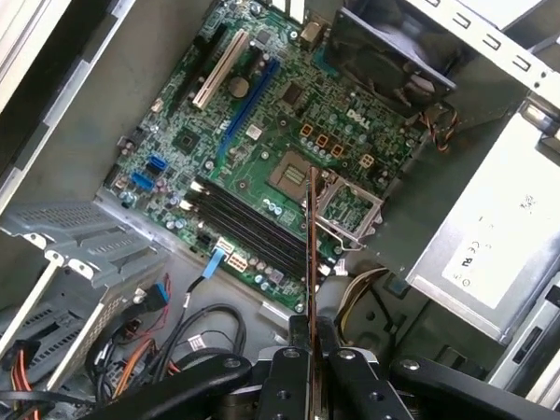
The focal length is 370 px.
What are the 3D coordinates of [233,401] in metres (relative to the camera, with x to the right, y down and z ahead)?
(-0.013, 0.052, 0.100)

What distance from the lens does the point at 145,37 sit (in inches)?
11.73

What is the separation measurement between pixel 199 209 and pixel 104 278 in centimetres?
13.4

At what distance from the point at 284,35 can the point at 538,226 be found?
0.281m

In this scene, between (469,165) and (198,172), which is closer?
(469,165)

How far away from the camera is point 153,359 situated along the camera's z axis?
363 mm

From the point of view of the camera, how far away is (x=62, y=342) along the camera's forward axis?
1.111 feet

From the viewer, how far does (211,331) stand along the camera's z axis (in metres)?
0.389

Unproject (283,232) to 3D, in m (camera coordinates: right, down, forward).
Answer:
(0.003, 0.023, 0.372)

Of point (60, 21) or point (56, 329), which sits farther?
point (56, 329)

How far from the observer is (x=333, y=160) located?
0.374 meters

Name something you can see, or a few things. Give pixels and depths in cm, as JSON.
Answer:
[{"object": "motherboard", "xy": [257, 144], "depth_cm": 37.3}]

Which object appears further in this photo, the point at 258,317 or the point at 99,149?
the point at 258,317

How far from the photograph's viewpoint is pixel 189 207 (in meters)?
0.362

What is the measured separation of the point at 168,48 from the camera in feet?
1.113

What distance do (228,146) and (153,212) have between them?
102 mm

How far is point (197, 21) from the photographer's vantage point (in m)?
0.359

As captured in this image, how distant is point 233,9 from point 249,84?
0.075 m
